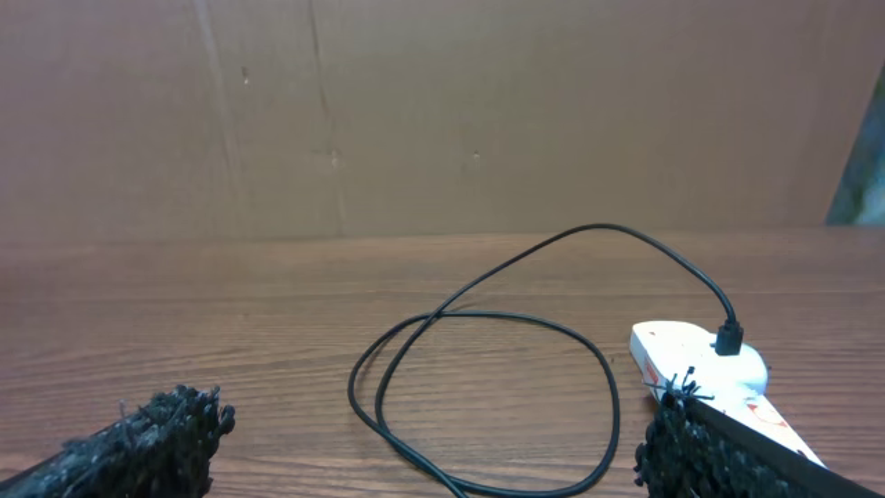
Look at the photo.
1. Turned upside down, would this picture show the white power strip at [671, 345] on the gripper's left?
(A) yes
(B) no
A
2. To drag the black plug at [729, 338] toward the middle of the image, which side of it do you hold, left or right?
(A) left
(B) right
A
